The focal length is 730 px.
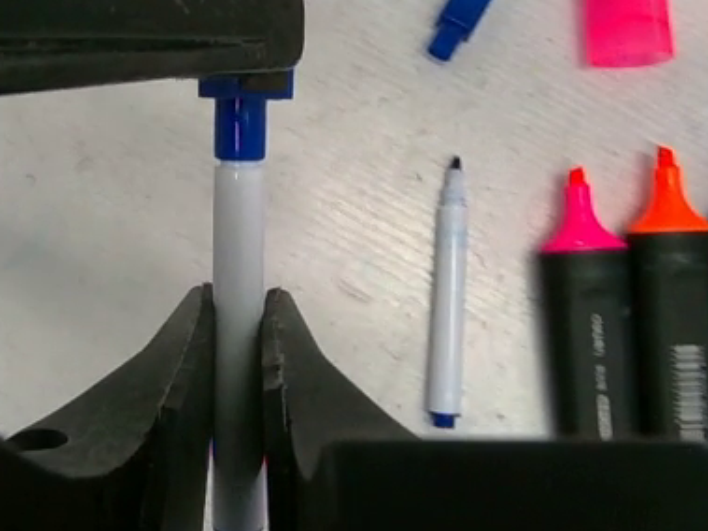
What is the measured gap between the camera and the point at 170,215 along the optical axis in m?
0.245

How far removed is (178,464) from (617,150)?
0.208 meters

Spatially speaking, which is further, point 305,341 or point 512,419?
point 512,419

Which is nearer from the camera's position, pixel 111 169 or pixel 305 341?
pixel 305 341

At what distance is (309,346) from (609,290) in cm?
14.8

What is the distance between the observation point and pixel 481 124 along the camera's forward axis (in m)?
0.251

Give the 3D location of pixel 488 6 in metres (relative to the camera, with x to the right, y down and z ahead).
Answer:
(0.044, -0.085, 0.242)

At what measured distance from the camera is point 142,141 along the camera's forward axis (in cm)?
24.5

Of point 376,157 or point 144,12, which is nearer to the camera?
point 144,12

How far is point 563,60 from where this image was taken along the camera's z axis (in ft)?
0.830

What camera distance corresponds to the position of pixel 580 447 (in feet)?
0.119

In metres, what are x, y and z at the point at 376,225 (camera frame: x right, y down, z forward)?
(0.007, -0.014, 0.248)

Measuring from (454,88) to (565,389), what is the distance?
0.342 feet

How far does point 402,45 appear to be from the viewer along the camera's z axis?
25.1 cm

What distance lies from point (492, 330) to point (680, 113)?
96 millimetres

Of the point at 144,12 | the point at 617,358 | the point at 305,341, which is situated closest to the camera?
the point at 144,12

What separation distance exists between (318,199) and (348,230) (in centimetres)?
1.5

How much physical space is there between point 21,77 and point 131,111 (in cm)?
18.8

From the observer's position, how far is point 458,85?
0.251 meters

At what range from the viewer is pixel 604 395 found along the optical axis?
0.236 metres

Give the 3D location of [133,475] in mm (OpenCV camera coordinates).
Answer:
(-19, 18, 62)

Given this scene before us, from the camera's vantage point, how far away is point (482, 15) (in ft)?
0.827

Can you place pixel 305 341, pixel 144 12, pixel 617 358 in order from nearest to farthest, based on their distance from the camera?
pixel 144 12 → pixel 305 341 → pixel 617 358
